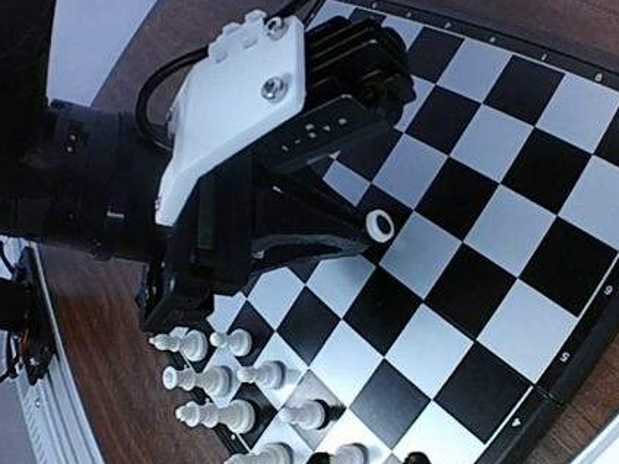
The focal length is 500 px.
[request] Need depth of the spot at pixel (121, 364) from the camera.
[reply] 39.2 cm.
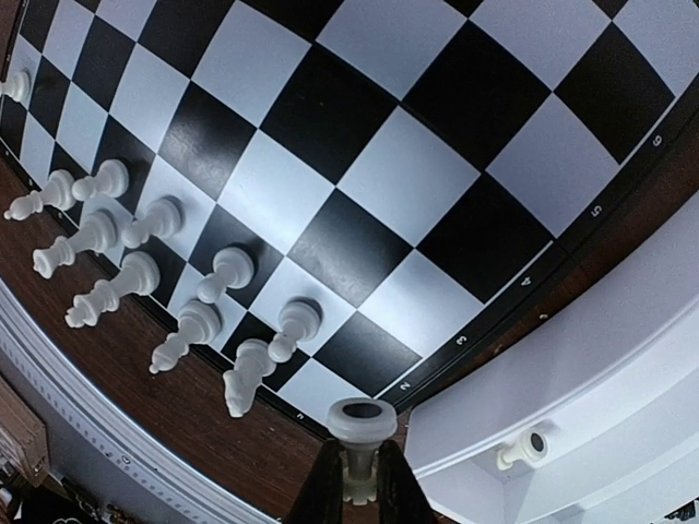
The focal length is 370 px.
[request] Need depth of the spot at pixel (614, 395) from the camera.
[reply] 13.9 cm.
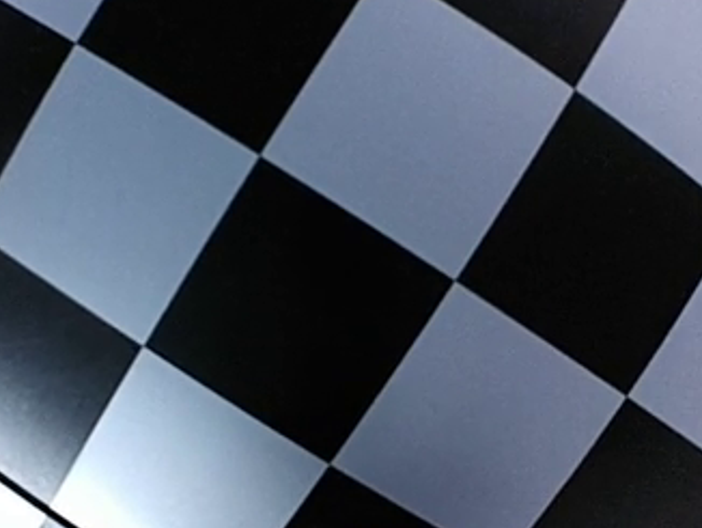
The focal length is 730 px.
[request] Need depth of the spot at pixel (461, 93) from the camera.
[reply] 9.7 cm.
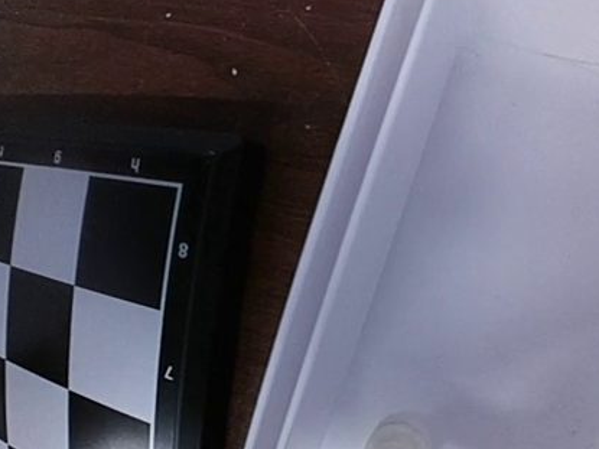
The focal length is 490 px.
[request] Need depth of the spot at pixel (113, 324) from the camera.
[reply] 12.6 cm.
